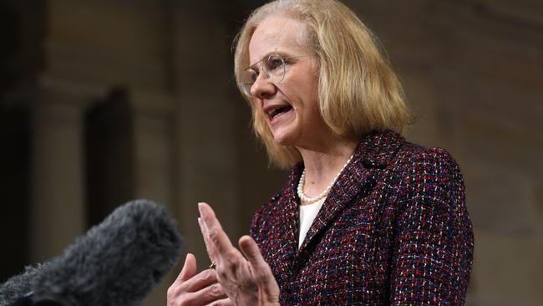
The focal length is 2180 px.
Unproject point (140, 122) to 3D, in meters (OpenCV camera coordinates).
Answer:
(-1.09, -0.25, 18.15)

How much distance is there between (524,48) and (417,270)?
583 inches

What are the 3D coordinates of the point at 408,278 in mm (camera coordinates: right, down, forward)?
(315, 290, 5014)

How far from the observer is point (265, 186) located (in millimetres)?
18161

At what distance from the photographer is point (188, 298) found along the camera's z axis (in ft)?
18.2

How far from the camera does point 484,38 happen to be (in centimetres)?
1912

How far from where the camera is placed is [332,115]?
578 cm

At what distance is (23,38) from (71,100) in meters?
0.70

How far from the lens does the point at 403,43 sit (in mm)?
16562

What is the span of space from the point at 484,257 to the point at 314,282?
12358 millimetres

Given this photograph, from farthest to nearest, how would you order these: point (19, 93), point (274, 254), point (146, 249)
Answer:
point (19, 93) → point (274, 254) → point (146, 249)

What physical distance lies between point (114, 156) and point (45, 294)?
15516mm

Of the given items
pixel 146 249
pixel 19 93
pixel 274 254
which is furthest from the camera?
pixel 19 93

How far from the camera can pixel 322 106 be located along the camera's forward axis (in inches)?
228

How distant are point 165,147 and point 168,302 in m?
12.8

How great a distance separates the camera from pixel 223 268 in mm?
4688

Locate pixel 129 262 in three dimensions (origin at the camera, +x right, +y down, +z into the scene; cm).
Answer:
(-21, 16, 317)

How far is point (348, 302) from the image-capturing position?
5173 millimetres

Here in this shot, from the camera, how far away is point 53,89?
17.1 meters

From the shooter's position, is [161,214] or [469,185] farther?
[469,185]

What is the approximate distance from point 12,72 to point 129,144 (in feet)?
3.82

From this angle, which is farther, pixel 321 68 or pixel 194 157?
pixel 194 157

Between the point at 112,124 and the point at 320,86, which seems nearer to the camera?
the point at 320,86
